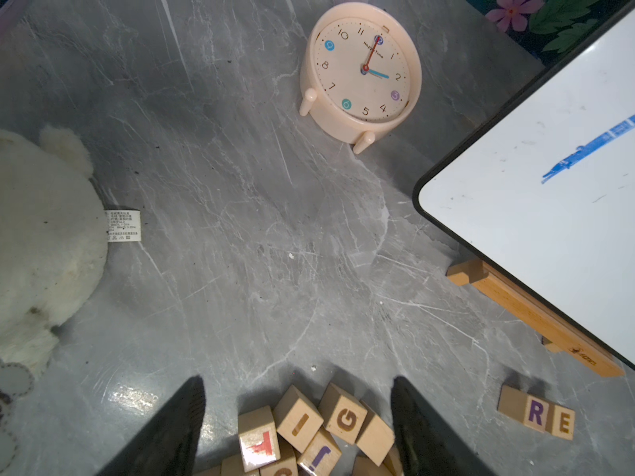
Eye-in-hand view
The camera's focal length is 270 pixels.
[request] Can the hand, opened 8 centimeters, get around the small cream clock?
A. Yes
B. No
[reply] B
